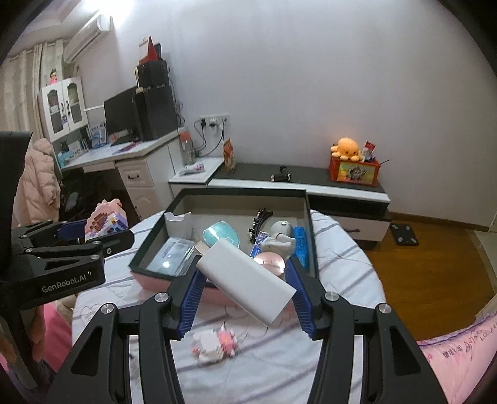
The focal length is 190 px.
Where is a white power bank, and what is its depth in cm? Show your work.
Position in the image: (245, 276)
Edge pixels: (231, 299), (257, 263)
Span in pixels = √((257 - 231)² + (299 - 263)²) = 44 px
True span ≈ 2.2 cm
Depth = focal length · true span / span in pixels = 190 · 2.2 / 44 = 9.5 cm
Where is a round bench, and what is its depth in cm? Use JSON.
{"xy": [342, 249], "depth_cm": 31.5}
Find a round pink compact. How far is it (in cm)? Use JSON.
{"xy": [269, 263], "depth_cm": 24.6}
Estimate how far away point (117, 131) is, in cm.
135.3
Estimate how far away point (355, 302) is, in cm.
22.9
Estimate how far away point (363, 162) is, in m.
1.008
